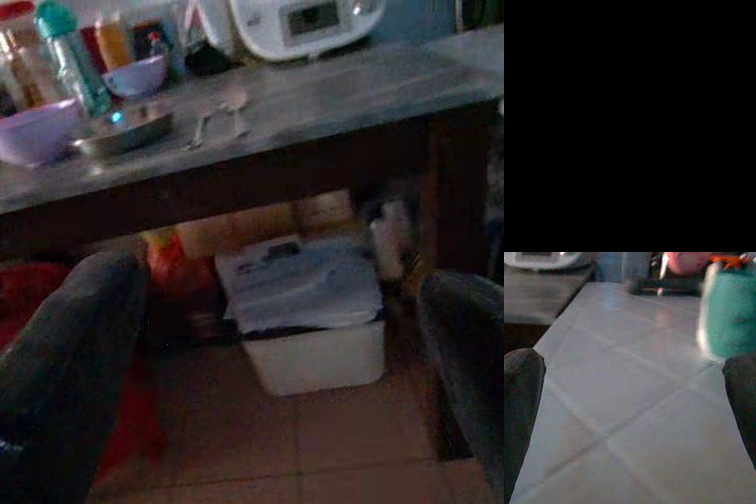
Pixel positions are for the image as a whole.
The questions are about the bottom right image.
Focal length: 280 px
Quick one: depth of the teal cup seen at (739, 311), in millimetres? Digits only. 282
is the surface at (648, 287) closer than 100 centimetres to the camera Yes
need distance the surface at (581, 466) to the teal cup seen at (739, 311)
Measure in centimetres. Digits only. 21.4
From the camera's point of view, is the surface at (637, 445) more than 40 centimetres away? No
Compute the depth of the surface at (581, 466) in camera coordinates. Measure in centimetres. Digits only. 16.8
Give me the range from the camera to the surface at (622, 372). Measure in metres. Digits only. 0.280
